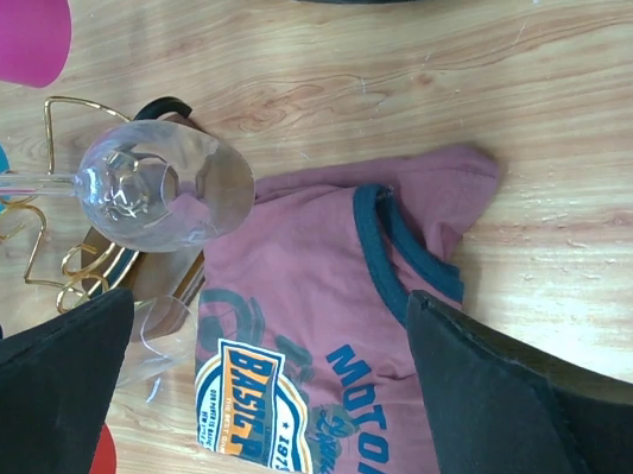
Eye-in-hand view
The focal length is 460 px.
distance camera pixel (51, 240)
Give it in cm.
50.5 cm
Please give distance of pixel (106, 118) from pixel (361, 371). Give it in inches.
14.0 in
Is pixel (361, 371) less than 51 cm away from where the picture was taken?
yes
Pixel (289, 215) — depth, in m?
0.356 m
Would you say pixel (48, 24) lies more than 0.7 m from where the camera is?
no
